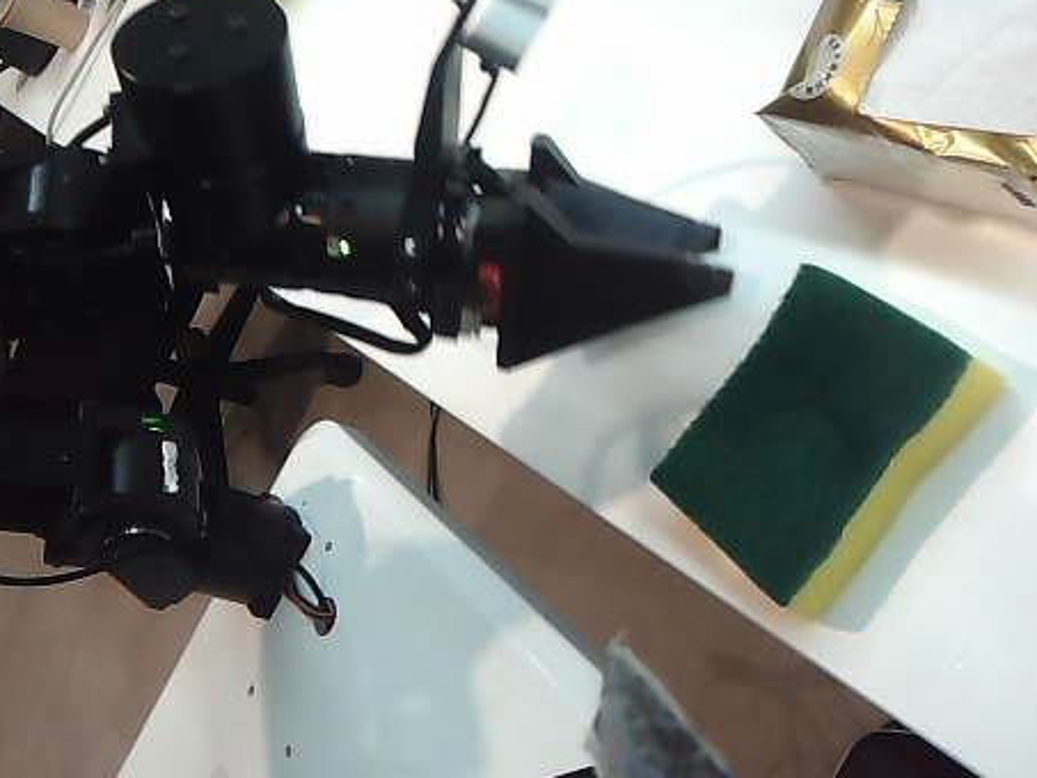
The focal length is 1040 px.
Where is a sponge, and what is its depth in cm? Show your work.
Location: (813, 429)
Edges: (732, 562), (911, 316)
Apparent span = √((911 - 732)² + (562 - 316)²) = 304 px
Real span ≈ 10.3 cm
Distance = focal length × real span / apparent span = 1040 × 10.3 / 304 = 35.2 cm
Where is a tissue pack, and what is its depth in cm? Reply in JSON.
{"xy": [932, 17], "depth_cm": 33.9}
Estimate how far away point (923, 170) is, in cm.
35.2
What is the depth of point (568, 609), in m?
1.433
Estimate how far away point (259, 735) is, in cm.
57.2
